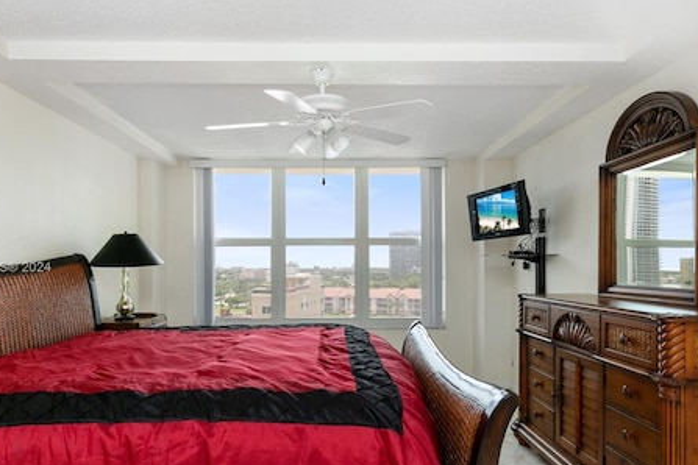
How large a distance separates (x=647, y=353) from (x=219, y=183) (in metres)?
4.48

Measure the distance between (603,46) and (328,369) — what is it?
2.26 metres

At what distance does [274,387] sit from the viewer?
1.69 meters

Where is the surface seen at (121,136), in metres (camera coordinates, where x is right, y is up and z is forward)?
(-1.96, 0.81, 4.05)

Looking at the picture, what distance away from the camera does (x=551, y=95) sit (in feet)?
11.0

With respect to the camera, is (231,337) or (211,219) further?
(211,219)

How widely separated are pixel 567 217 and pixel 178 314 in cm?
401

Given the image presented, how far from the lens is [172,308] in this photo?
5.08m

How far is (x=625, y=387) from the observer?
7.06ft

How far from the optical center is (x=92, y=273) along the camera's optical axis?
3.76 metres

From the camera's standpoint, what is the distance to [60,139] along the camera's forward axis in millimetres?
3536

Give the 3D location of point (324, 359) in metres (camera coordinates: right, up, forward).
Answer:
(-0.12, -0.60, 2.13)

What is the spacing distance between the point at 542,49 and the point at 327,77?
1185mm

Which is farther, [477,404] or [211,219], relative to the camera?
[211,219]

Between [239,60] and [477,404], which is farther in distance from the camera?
[239,60]

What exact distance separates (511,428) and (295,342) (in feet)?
6.80

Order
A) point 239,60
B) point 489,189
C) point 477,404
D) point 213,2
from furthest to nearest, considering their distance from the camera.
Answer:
1. point 489,189
2. point 239,60
3. point 213,2
4. point 477,404

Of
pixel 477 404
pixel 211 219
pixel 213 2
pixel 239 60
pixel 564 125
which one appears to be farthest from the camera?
pixel 211 219

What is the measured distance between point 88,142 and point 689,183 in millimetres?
4240

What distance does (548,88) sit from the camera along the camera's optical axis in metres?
3.19

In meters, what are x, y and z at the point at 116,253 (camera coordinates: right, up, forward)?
(-1.85, -0.18, 3.68)

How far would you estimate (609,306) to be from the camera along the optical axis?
2.32 m

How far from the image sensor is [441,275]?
516cm
